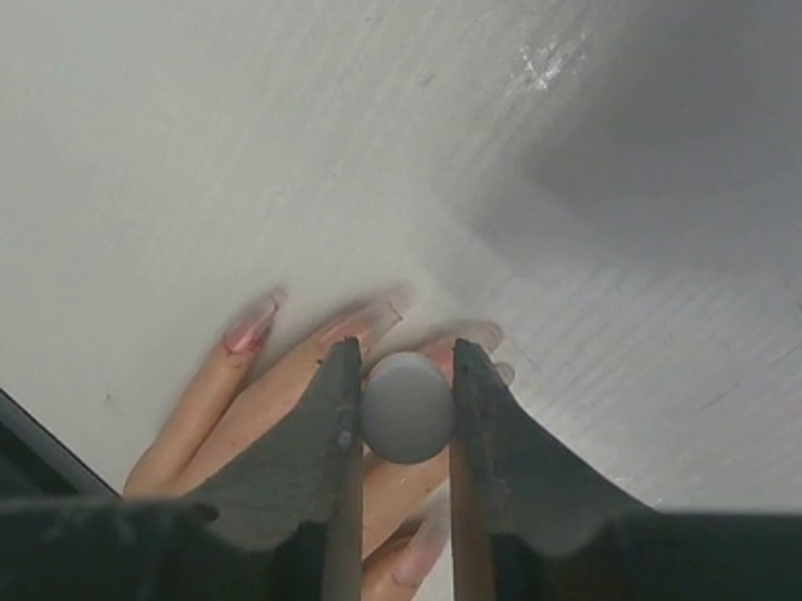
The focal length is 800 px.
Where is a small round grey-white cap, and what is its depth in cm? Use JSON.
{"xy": [405, 396], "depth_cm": 12.8}
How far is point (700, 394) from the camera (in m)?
0.167
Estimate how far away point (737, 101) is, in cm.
13.8
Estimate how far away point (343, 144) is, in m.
0.177
